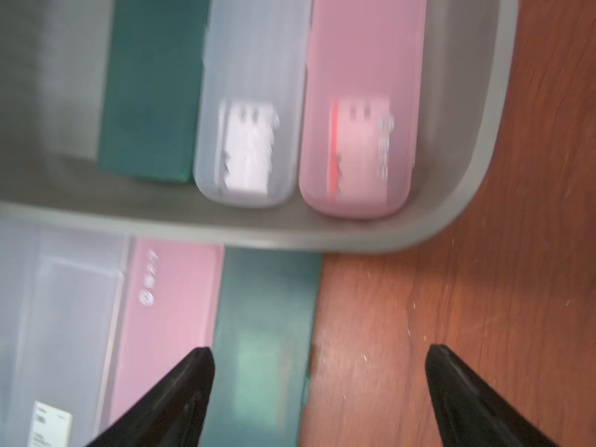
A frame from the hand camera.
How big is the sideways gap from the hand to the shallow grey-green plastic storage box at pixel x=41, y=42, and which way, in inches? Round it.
Taken left-right from the claw, the shallow grey-green plastic storage box at pixel x=41, y=42 is located 10 inches left.
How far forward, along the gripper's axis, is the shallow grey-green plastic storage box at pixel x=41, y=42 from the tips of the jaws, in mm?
In the gripper's forward direction, the gap from the tips to the shallow grey-green plastic storage box at pixel x=41, y=42 measures 191 millimeters.
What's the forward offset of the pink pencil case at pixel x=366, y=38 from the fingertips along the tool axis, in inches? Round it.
For the fingertips to be even with the pink pencil case at pixel x=366, y=38, the arm must advance 5 inches.
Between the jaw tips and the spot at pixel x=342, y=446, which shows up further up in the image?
The jaw tips are further up in the image.
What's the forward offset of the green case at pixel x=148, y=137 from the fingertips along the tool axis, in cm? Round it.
The along-axis distance from the fingertips to the green case at pixel x=148, y=137 works out to 13 centimeters.
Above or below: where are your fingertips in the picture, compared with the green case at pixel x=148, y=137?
In the picture, the fingertips are below the green case at pixel x=148, y=137.
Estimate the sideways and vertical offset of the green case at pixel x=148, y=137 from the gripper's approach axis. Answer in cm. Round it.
The sideways and vertical offset from the gripper's axis to the green case at pixel x=148, y=137 is 13 centimeters left and 6 centimeters up.
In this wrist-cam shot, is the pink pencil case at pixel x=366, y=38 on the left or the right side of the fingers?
From the hand's current position, the pink pencil case at pixel x=366, y=38 is to the right.
